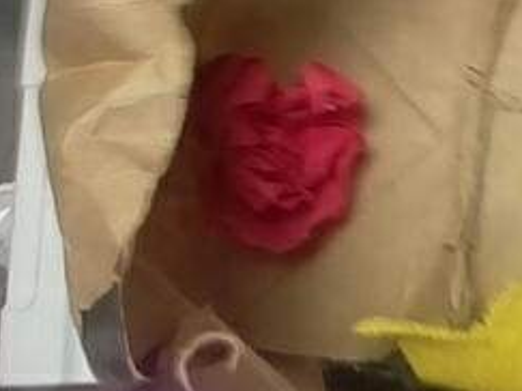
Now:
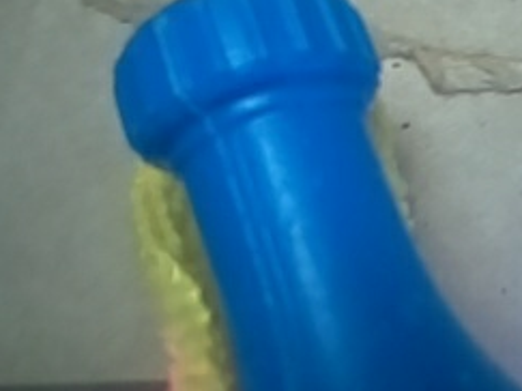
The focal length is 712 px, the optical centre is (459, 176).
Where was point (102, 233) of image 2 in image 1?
out of view
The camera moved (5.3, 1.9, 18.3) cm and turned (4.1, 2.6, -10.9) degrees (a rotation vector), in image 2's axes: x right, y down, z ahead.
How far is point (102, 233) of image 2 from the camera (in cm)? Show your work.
In image 1: out of view, so can't triangulate
Depth by eye ≈ 6.6 cm
